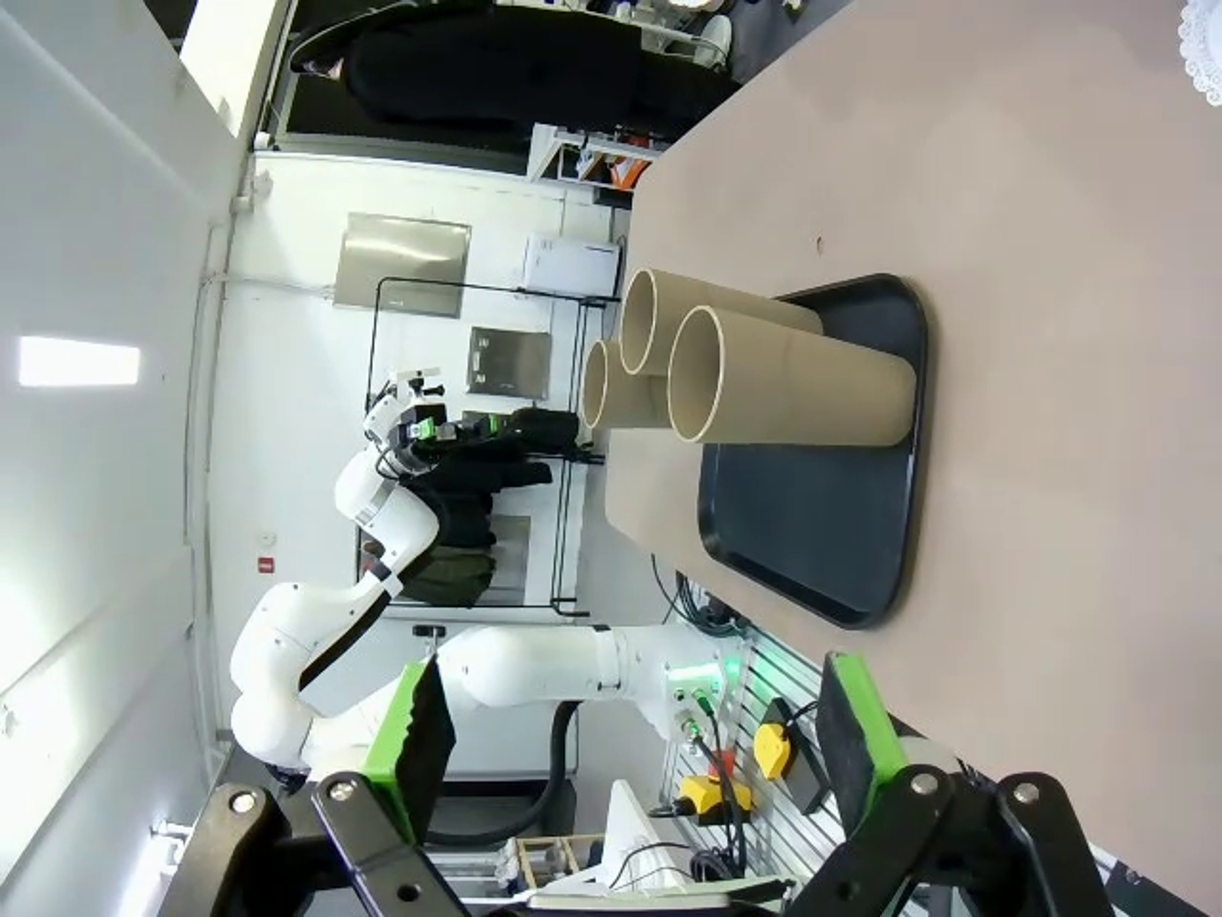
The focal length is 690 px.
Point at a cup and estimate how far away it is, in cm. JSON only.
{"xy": [753, 381], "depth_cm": 39.3}
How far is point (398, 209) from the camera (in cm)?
408.4
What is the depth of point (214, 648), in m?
3.954
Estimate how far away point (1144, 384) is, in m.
0.271
